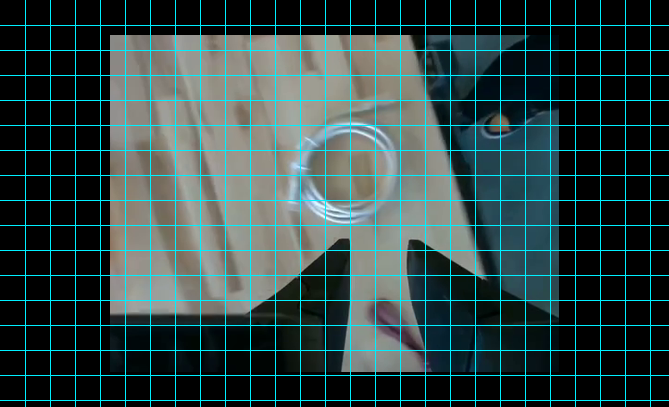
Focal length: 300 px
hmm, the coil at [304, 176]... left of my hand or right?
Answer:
left
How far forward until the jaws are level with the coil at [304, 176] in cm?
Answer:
28.5
